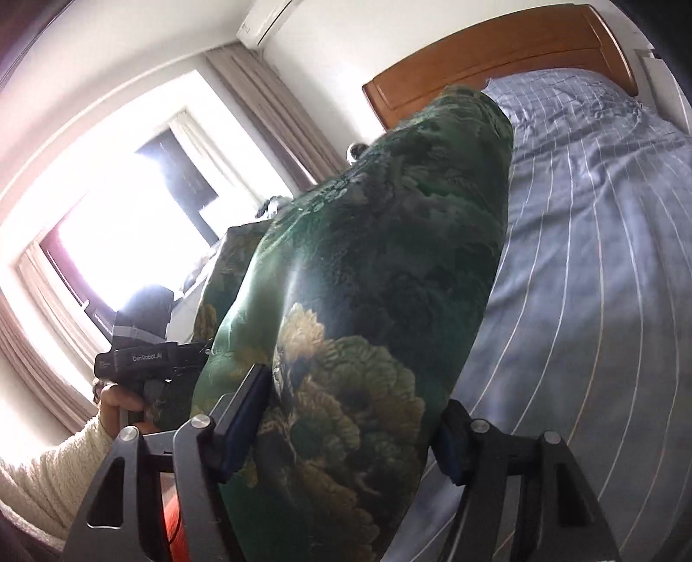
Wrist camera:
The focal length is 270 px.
Compute the norm of the vector from pixel column 234, row 343 to pixel column 494, row 382. [inches]
8in.
What's the camera's distance to pixel column 308, row 164? [inches]
86in.
How far is pixel column 424, row 335 to pixel column 198, row 135? [inches]
128in.
Please compute the straight-line distance between pixel column 347, row 115 and pixel column 308, row 164. [inches]
23in.
Which of pixel column 424, row 335 and pixel column 347, row 115 is at the greater distance from the camera?
Pixel column 347, row 115.
So how far away from us is pixel column 494, row 382 in this picture? [inches]
7in.
Find the depth of pixel column 530, row 414. [inches]
6in.
